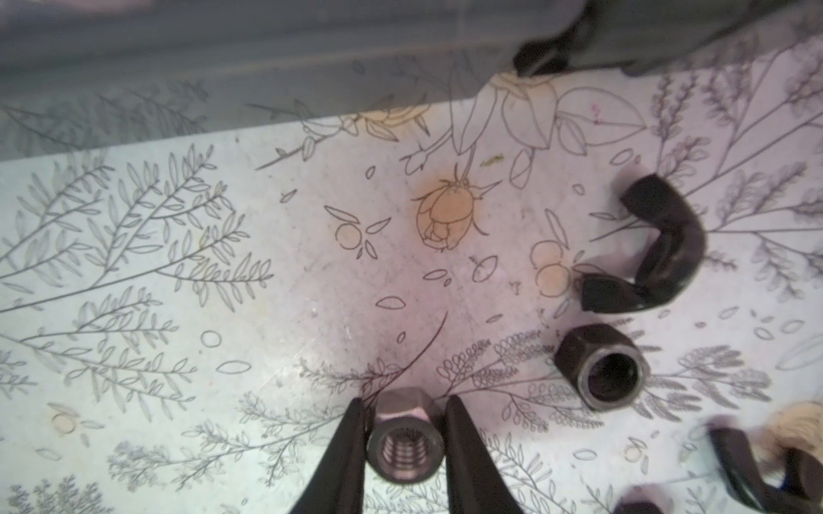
When handing tools across in bottom-to-top image order, which of the small black nut @ (x=601, y=363) or the silver nut @ (x=404, y=448) passes over first?
A: the silver nut B: the small black nut
=> A
In a left-right mirrored copy of the photo, which side of the silver nut @ (x=404, y=448) is the small black nut @ (x=601, y=363) on, left or right?
A: right B: left
=> B
If this photo were mirrored horizontally, which would appear on the right, the silver nut @ (x=404, y=448) or the small black nut @ (x=601, y=363)?
A: the silver nut B: the small black nut
=> A
